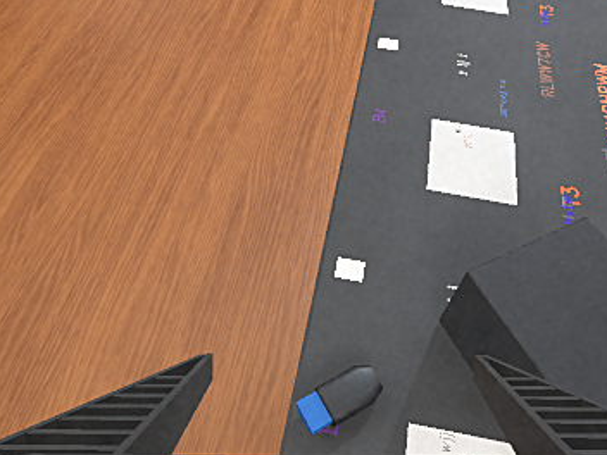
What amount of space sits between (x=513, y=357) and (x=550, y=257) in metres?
0.049

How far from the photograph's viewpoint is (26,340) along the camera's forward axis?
1.081 metres

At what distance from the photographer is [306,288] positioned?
1162mm

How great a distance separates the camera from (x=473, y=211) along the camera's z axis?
313 mm

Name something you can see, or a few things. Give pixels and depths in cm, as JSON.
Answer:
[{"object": "plug", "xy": [340, 398], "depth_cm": 23.8}, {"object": "box", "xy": [580, 323], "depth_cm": 21.8}]

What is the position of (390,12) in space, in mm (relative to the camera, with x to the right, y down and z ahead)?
(70, -173, 421)

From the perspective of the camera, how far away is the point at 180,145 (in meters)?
1.377

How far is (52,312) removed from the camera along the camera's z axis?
111.5 centimetres

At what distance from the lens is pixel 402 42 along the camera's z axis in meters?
0.400

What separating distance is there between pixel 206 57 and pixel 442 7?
49.41 inches

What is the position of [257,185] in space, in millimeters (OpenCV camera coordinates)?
(-111, -104, 1314)

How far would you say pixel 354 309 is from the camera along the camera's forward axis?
276 millimetres

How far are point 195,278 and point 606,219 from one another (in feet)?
3.135

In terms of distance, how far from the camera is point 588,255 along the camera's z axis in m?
0.236
